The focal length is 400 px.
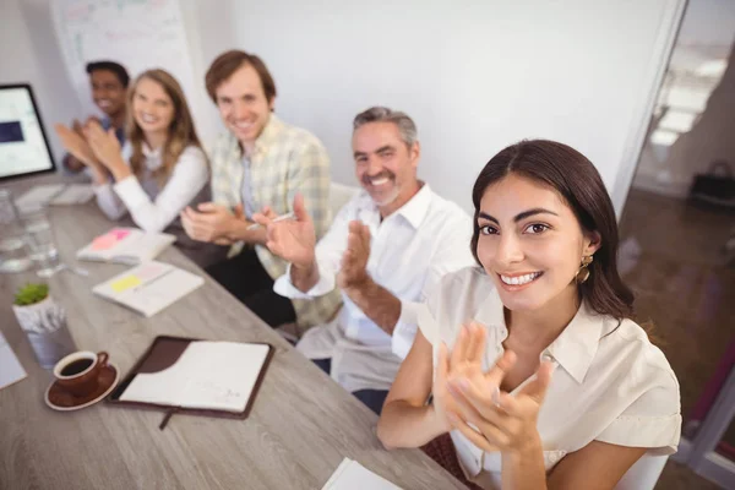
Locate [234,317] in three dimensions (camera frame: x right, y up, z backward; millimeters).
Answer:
(-388, -213, -1154)

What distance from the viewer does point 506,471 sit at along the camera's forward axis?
602 millimetres

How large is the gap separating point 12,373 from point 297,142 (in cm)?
117

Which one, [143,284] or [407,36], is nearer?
[143,284]

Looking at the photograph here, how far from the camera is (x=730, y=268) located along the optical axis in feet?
8.83

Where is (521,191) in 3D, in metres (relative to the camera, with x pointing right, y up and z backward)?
(0.25, 0.09, -0.65)

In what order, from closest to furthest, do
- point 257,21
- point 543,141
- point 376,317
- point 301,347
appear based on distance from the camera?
point 543,141 < point 376,317 < point 301,347 < point 257,21

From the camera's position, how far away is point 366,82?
1.89 meters

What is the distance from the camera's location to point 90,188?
2.20m

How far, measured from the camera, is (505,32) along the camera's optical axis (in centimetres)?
140

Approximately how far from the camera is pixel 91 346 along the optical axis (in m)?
1.06

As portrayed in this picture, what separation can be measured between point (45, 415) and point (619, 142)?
173 cm

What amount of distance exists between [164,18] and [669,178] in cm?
437

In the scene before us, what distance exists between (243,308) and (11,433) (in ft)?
1.83

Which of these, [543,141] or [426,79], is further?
[426,79]

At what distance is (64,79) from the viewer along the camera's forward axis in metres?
2.92

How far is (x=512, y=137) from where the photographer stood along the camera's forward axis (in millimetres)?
1509

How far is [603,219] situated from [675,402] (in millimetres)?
321

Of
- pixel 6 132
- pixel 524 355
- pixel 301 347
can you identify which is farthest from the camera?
pixel 6 132

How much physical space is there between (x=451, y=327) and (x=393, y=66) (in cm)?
131

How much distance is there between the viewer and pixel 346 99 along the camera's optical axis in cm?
202

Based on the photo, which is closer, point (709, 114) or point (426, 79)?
point (426, 79)

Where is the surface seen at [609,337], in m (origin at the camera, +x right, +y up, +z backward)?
(0.43, -0.17, -0.71)
